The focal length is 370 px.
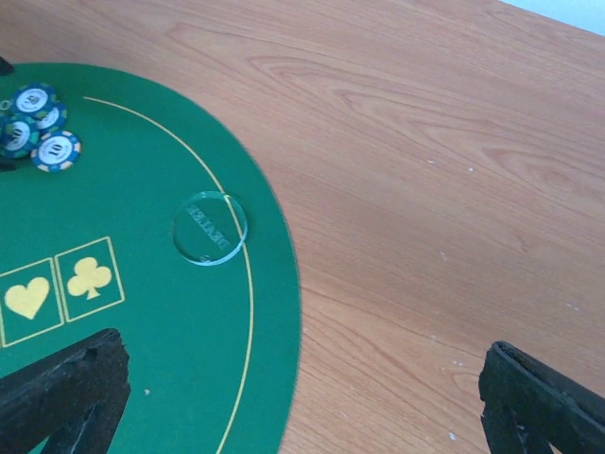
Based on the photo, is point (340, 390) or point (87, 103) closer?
point (340, 390)

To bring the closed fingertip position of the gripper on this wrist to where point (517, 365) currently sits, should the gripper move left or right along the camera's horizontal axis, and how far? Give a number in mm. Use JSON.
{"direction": "right", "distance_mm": 46}

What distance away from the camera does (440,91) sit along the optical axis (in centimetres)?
35.4

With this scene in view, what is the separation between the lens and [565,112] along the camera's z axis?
0.35 metres

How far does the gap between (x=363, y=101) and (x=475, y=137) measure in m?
0.11

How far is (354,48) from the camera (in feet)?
1.22

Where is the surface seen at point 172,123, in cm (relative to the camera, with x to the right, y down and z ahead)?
(-11.7, -9.2, 33.3)

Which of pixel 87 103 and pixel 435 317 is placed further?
pixel 87 103

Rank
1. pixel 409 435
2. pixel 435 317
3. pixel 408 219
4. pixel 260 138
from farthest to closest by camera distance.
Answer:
pixel 260 138 → pixel 408 219 → pixel 435 317 → pixel 409 435

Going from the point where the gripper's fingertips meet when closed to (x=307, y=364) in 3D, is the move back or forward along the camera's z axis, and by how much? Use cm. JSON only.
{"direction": "forward", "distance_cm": 17.0}

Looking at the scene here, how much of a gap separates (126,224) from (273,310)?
0.14 metres

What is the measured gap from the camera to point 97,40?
1.213 ft

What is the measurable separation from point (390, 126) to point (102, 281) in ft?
0.90

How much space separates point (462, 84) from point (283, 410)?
0.33m

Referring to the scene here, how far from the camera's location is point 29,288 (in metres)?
0.28

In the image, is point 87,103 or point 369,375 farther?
point 87,103

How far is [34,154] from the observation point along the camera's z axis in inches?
12.43

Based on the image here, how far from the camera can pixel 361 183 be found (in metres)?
0.32

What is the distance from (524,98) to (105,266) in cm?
40.3

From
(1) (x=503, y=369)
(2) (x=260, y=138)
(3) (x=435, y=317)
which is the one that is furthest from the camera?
(2) (x=260, y=138)

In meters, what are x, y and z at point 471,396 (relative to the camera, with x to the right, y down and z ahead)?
(0.120, 0.121, 0.259)

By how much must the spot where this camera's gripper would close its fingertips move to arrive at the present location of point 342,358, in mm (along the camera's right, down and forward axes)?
(28, 64, 171)

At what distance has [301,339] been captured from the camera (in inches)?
10.66

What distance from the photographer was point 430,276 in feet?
0.95

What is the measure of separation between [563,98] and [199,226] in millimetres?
360

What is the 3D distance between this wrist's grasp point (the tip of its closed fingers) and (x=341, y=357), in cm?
18.5

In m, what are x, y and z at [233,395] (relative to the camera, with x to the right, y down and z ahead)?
(-0.048, 0.118, 0.255)
